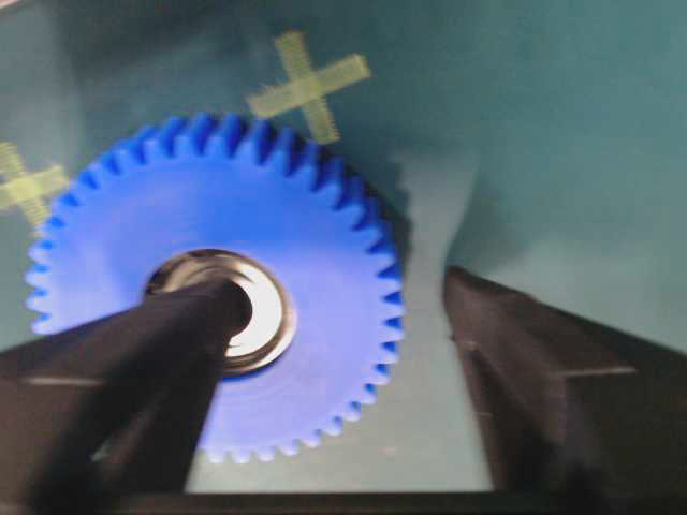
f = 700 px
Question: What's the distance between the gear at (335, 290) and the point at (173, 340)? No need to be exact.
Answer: About 47 millimetres

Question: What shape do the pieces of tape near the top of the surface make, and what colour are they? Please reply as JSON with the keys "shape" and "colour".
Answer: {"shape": "cross", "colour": "yellow"}

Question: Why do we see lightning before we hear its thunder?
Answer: Light travels much faster than sound, so the flash reaches us first.

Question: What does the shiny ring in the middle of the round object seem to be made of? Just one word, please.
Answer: Metal

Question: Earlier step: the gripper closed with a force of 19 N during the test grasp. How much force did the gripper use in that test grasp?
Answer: The gripper used a force of 19 N in the test grasp.

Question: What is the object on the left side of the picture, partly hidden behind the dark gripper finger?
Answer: It is a blue toothed gear with a shiny metal ring at its centre.

